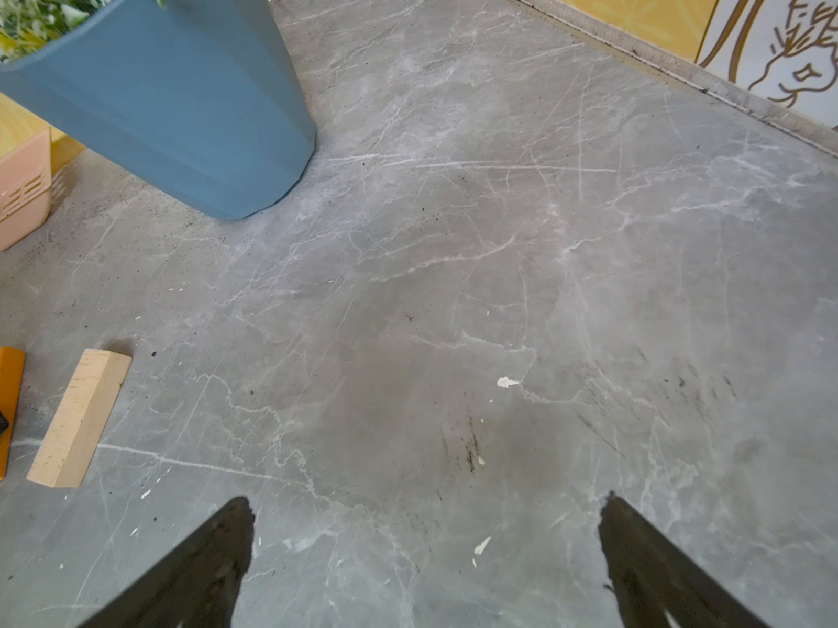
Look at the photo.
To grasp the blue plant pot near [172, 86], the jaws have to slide left.
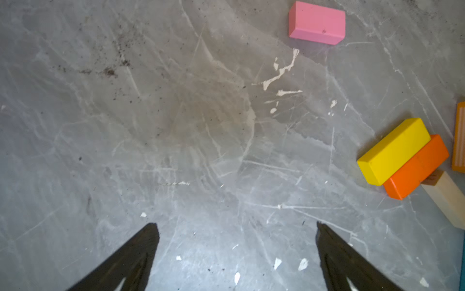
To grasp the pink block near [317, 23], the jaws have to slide right.
